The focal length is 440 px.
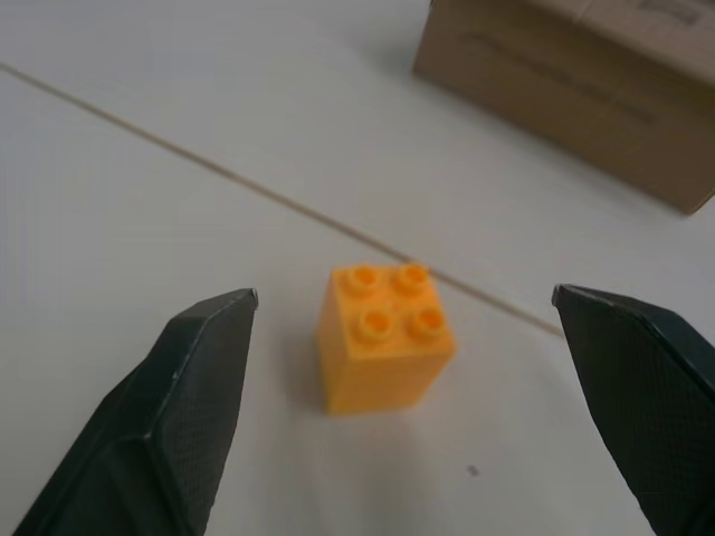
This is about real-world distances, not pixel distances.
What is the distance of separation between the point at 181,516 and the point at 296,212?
14.0 centimetres

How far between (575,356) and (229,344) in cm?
7.1

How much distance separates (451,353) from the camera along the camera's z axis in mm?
120

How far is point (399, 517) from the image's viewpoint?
0.385 ft

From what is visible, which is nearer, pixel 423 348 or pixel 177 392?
pixel 177 392

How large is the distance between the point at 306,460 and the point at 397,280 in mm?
57

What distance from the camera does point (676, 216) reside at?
0.272 metres

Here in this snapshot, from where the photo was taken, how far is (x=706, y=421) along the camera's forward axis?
0.058m

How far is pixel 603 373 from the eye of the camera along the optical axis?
0.265 feet

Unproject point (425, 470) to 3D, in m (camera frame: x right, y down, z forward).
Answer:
(0.020, 0.059, 0.128)

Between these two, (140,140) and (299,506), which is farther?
(140,140)

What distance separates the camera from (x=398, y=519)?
11.7 cm

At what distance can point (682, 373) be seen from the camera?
0.204ft

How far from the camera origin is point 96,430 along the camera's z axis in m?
0.056

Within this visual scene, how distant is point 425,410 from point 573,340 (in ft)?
0.199

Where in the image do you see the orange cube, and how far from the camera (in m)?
(382, 336), 0.114 m

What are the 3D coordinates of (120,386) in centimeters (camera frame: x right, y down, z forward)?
(-3.4, 1.7, 6.2)
